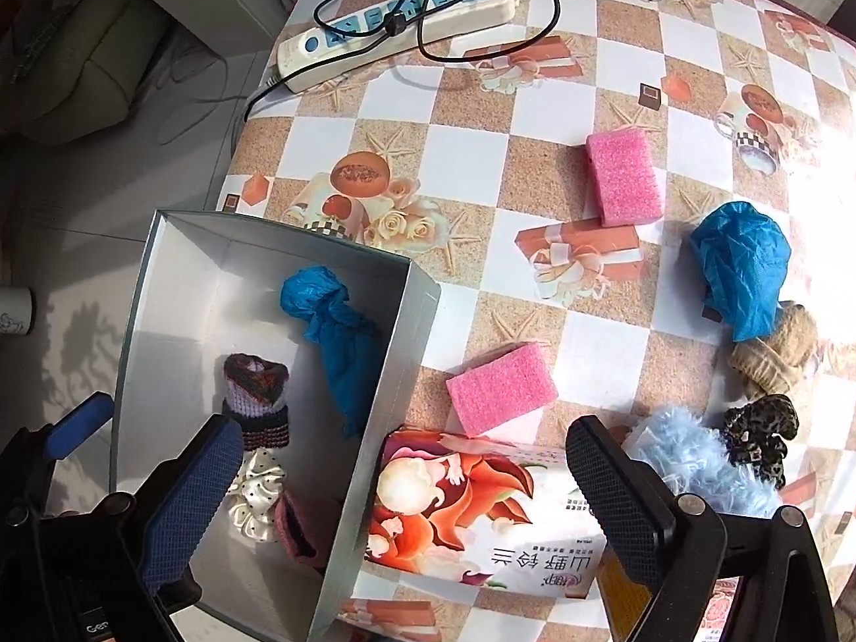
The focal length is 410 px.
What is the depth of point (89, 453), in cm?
116.0
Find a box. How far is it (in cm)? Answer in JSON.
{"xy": [211, 279], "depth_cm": 33.4}
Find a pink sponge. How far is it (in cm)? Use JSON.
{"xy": [504, 389], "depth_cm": 25.9}
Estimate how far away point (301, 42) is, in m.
0.316
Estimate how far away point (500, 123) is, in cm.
29.4
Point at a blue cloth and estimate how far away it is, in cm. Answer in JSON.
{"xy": [313, 294], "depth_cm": 25.8}
